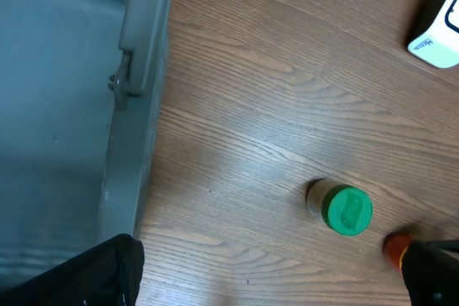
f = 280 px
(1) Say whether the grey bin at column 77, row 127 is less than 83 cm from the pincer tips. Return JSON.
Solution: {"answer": true}
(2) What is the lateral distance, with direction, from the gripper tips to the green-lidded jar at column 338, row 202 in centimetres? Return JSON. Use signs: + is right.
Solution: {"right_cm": 8.9}
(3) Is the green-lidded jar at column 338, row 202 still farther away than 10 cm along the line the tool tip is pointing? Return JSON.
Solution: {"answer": true}
